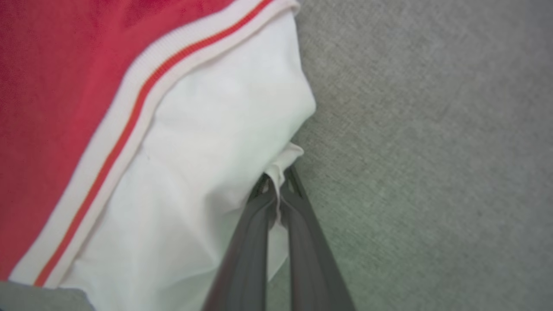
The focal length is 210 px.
The camera sees the surface at (39, 122) at a depth of 9.3cm.
In this image, the depth of the surface at (348, 121) is roughly 9.5cm.
Taking depth into account, the surface at (450, 74) and the surface at (380, 214) are 7.3cm apart.
From the lens, the surface at (227, 21) is about 8.3cm away.
The surface at (422, 299) lies at roughly 10.2cm from the camera.
From the lens, the surface at (380, 214) is about 9.9cm away.
The distance between the camera and the surface at (444, 23) comes out to 9.5cm.
